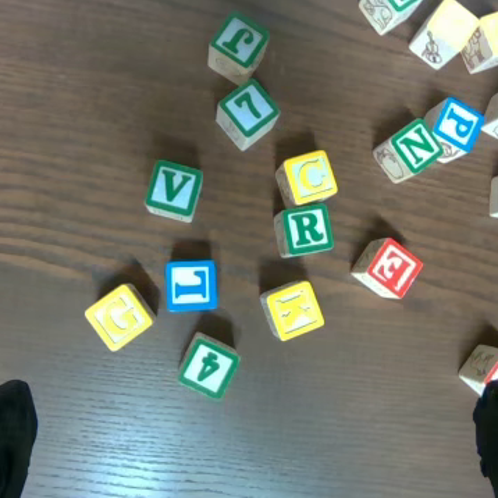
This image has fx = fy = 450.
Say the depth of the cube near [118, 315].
That's 10.7 inches.
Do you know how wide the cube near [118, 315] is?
About 1.3 inches, judging by the image.
